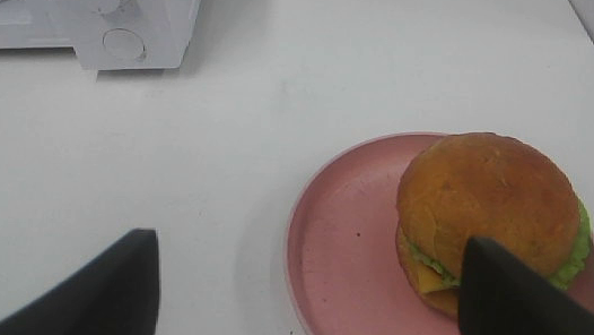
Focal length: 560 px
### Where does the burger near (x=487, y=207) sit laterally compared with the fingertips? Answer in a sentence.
It comes to 8.2 centimeters right.

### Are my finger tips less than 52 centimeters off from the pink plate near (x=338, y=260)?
Yes.

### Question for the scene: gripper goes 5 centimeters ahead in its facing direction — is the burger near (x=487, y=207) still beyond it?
Yes.

